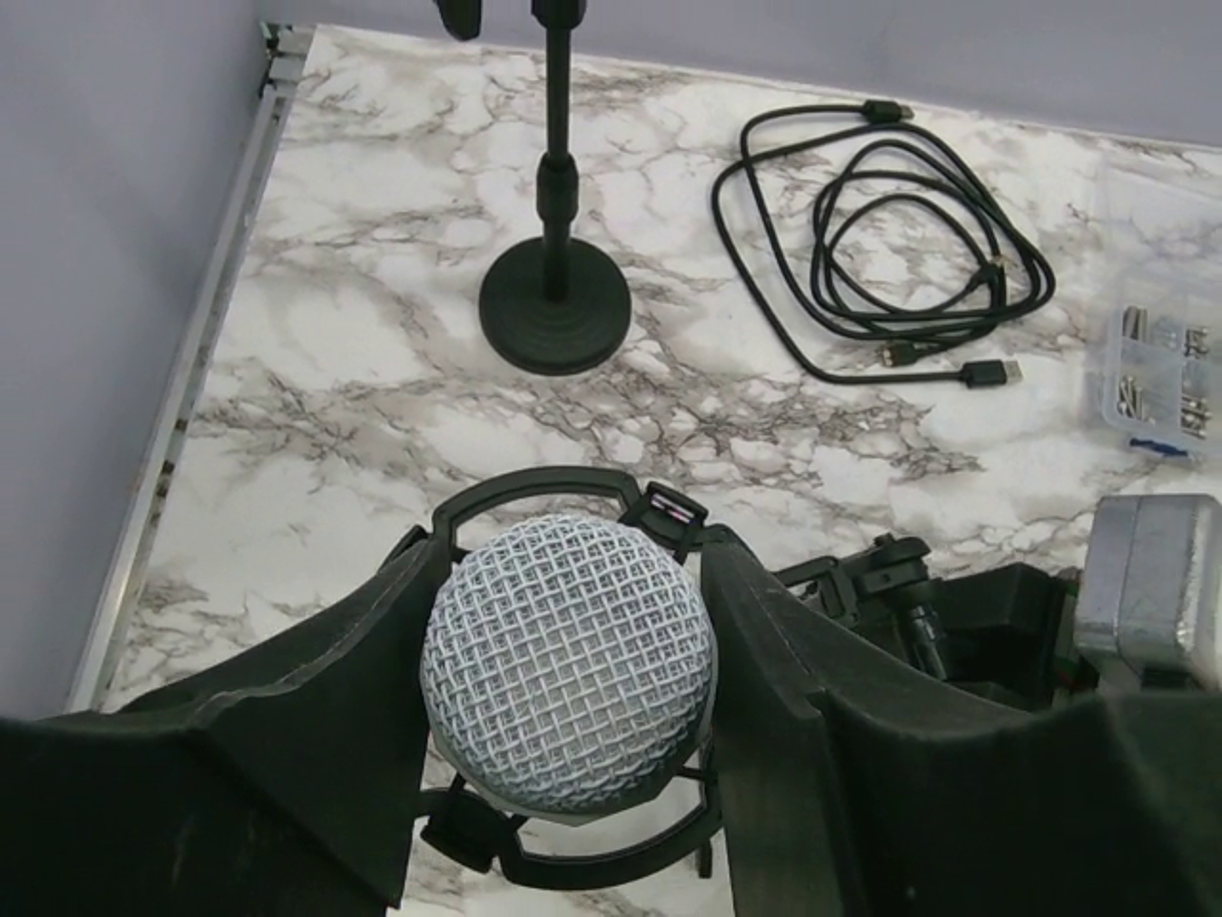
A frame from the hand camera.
The microphone at column 569, row 658: how wide (millimetres)? Reply in plain English.
Answer:
Around 44 mm across.
Pick the nearer of the tripod and the microphone at column 569, row 658. Reply in plain English.
Answer:
The microphone is nearer the lens.
